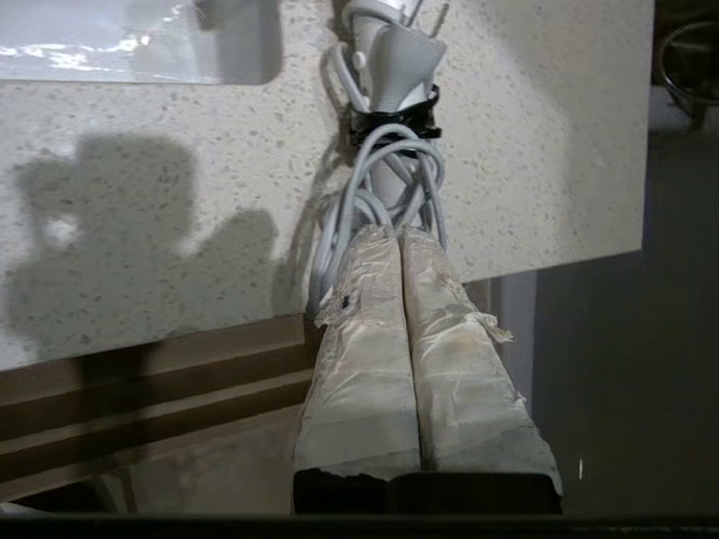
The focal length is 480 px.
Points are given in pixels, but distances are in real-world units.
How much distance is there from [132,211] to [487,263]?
0.241 metres

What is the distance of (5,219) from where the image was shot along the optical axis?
22.0cm

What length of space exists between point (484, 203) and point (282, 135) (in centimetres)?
15.6

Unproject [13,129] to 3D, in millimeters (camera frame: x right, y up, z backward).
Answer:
(-158, 64, -217)

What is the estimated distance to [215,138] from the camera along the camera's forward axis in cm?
25.8

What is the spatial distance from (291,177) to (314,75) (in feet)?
0.198

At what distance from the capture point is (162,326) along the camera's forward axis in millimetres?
260

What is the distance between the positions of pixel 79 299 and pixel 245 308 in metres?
0.084

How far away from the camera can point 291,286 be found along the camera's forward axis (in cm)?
29.0

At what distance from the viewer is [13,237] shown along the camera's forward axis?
0.223 metres

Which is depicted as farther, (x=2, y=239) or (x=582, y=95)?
(x=582, y=95)

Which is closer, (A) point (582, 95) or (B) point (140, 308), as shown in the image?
(B) point (140, 308)

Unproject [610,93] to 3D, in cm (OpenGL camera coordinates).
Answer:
(20.5, 14.4, -39.4)

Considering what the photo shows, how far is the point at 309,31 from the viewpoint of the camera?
10.76 inches

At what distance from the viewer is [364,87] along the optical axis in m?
0.262

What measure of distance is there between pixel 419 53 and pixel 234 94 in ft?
0.331

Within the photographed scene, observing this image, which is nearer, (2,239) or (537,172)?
(2,239)

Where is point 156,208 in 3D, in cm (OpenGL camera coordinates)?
(-10.6, 3.2, -25.0)

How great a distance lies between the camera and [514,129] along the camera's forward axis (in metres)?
0.352

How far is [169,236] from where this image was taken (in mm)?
255

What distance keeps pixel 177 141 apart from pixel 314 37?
9.9 centimetres
